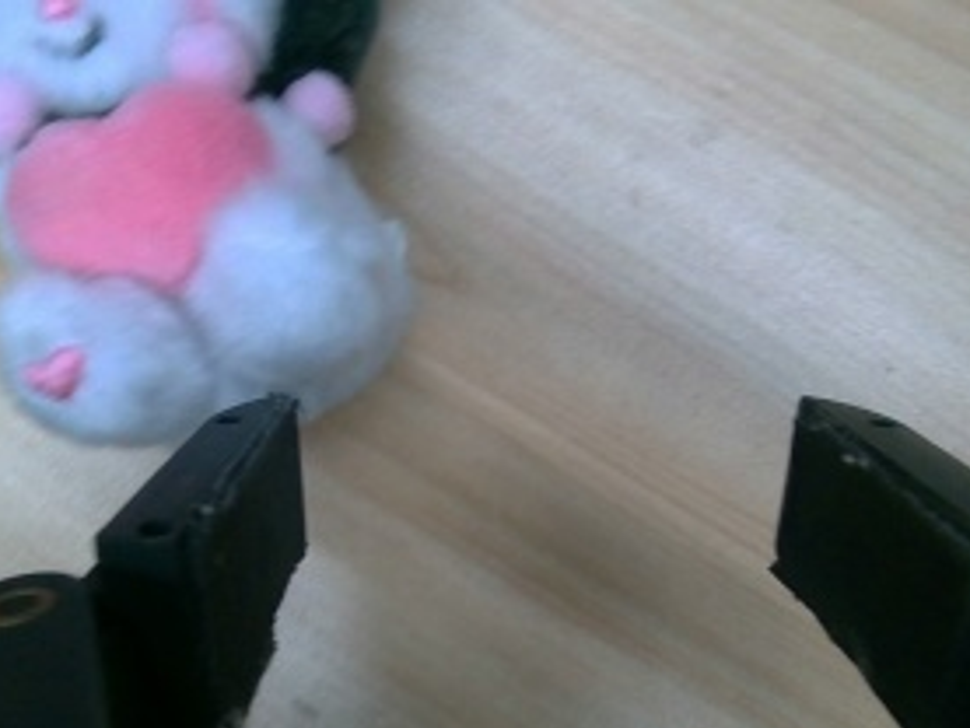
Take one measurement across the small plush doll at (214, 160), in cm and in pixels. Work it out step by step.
Real size ≈ 5.0 cm
Endpoints: (1, 242), (351, 109)
Size in the image = sqrt((351 - 1)^2 + (242 - 109)^2) = 374 px
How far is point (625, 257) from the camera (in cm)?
13.9
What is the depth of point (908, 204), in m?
0.14
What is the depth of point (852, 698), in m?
0.14
